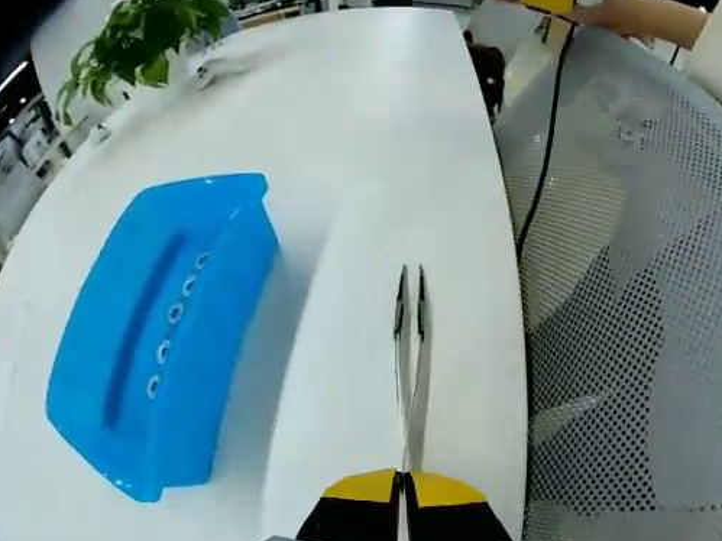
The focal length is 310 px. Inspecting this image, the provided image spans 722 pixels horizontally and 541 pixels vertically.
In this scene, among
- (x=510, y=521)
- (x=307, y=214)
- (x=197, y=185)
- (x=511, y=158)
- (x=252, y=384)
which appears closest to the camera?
(x=510, y=521)

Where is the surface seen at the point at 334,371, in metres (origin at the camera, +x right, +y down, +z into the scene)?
(-0.014, 0.050, 0.148)

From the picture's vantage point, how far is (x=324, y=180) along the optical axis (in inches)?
9.22

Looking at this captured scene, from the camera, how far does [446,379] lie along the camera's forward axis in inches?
5.46

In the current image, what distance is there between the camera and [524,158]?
8.96 inches

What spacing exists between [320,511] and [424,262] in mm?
145

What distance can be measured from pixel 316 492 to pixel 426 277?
0.131m

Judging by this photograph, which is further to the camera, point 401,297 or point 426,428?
point 401,297

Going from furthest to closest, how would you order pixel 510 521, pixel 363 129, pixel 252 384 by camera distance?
pixel 363 129
pixel 252 384
pixel 510 521

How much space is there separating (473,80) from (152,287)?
17.71 inches

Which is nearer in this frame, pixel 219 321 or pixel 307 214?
pixel 219 321

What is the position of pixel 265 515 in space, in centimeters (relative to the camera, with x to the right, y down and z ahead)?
(-5.3, 11.5, 10.8)

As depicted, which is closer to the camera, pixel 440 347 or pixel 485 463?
pixel 485 463

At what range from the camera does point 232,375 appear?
151 millimetres

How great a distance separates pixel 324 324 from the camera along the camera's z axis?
163mm

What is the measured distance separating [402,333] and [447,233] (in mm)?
76

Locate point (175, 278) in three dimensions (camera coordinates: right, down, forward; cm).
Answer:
(-13.6, 0.0, 19.4)

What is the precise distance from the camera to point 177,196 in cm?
18.2

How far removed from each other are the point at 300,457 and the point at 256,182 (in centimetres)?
14.5

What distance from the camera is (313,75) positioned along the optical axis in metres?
0.399

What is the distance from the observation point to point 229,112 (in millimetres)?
361

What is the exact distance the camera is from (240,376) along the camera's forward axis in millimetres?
151

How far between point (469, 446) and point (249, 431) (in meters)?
0.111
